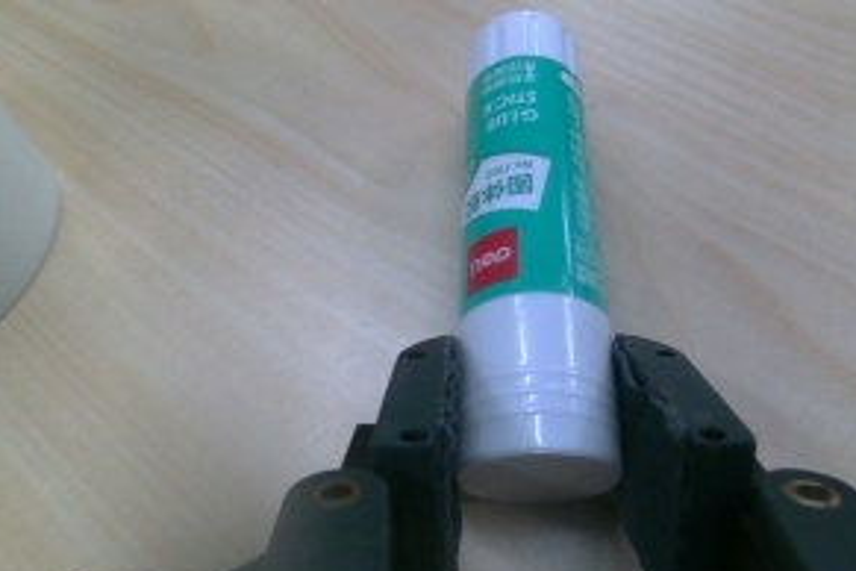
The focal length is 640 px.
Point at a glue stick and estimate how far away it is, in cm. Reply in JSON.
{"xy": [533, 331], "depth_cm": 8.6}
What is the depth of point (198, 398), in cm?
12.0
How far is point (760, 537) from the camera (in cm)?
6.6
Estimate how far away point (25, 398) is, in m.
0.122
